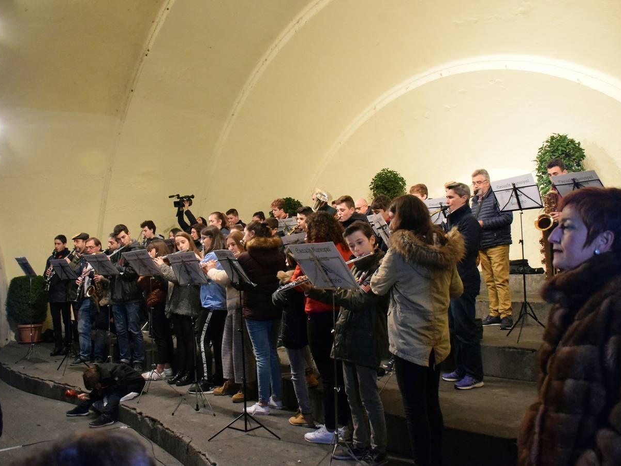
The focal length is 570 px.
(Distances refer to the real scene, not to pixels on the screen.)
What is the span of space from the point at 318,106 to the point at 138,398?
8.05 m

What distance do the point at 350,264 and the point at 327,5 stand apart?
8.10 m

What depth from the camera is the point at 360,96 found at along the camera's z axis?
12051 mm

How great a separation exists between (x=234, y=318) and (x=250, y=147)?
8.02 m

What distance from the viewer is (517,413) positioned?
4019 millimetres

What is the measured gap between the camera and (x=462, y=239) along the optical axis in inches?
143

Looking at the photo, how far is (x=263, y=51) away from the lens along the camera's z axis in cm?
1188

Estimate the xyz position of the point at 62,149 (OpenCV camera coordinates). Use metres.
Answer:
(-5.01, -1.69, 11.47)

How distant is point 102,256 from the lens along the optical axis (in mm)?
6849

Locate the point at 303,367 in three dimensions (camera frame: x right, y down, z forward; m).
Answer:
(-0.06, 1.17, 4.91)

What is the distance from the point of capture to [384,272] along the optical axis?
3.51m

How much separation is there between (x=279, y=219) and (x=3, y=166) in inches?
241

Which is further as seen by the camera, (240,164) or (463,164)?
(240,164)

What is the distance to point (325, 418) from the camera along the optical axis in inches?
178

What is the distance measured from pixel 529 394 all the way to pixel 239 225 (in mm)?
5170

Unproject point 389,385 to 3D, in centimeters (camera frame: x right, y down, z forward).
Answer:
(72, 139, 514)

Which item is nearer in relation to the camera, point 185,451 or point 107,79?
point 185,451

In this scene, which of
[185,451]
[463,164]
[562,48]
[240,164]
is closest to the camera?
[185,451]

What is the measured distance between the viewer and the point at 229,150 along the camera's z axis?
511 inches

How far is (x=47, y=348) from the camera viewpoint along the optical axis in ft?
34.2

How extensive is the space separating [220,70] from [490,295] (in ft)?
25.7

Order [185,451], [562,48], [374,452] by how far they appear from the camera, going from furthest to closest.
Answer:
[562,48]
[185,451]
[374,452]

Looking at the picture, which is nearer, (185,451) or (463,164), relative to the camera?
(185,451)
